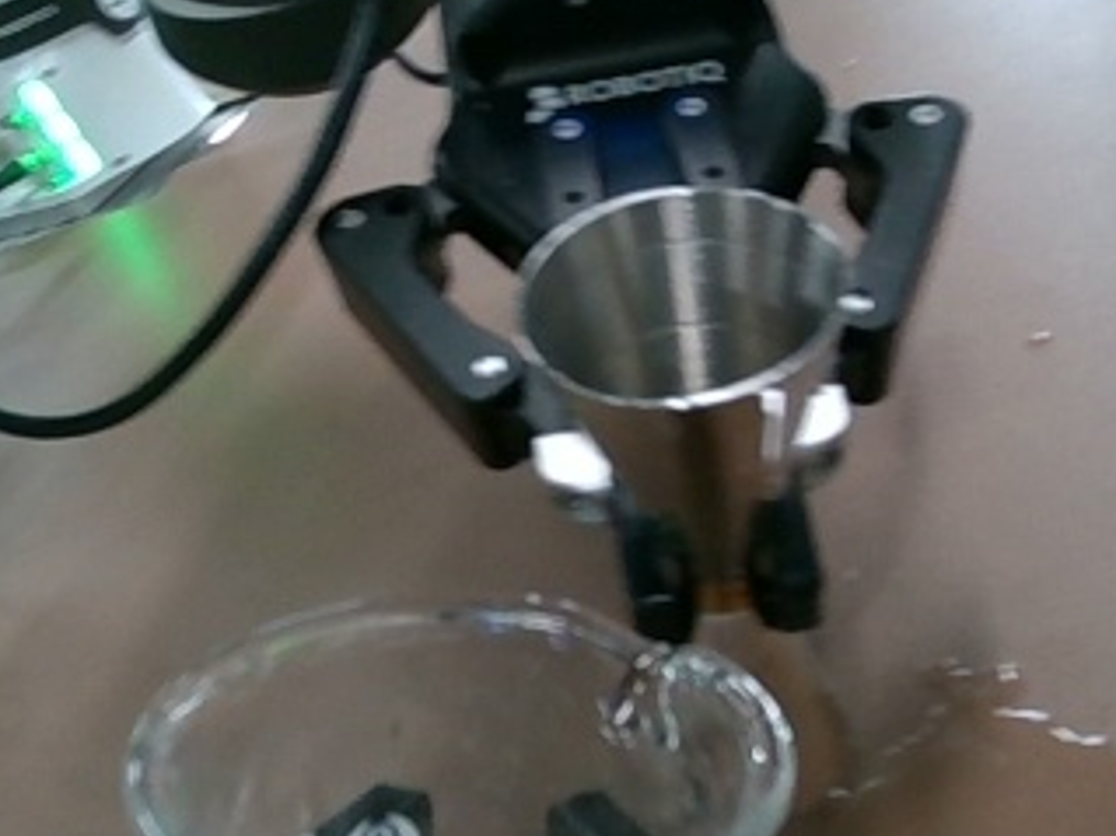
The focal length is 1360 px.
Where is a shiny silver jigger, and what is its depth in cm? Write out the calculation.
Position in the image: (676, 306)
Edges: (596, 441), (844, 260)
Size in the image = √((844 − 596)² + (441 − 260)²) = 307 px
True size ≈ 5.0 cm
Depth = focal length × true size ÷ size in the image = 1360 × 5.0 ÷ 307 = 22.1 cm
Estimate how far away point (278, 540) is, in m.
0.469
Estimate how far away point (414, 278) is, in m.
0.267
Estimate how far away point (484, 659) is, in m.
0.148
